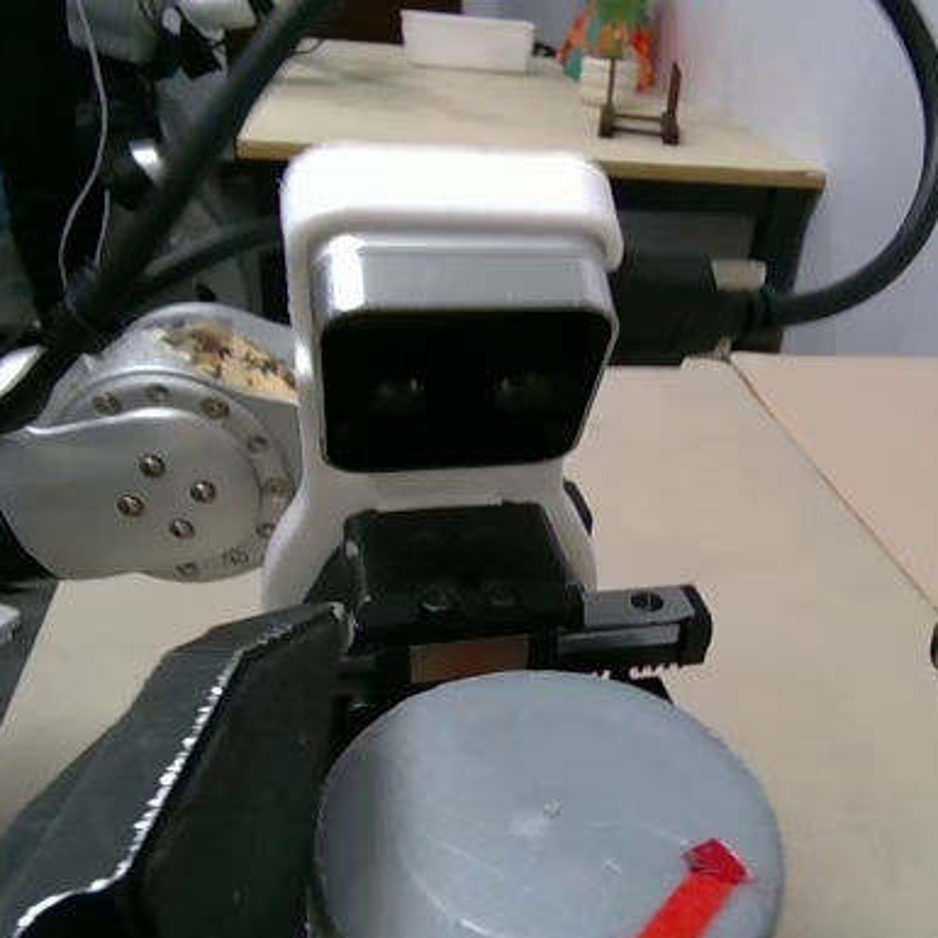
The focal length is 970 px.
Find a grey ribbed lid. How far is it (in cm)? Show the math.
Pixel: (515, 819)
Edge pixels: (323, 805), (773, 923)
Apparent size = √((773 - 323)² + (923 - 805)²) = 465 px
Actual size ≈ 4.4 cm
Depth = focal length × actual size / apparent size = 970 × 4.4 / 465 = 9.2 cm
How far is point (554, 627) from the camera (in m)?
0.15
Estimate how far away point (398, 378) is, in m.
0.14
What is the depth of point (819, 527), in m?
0.51
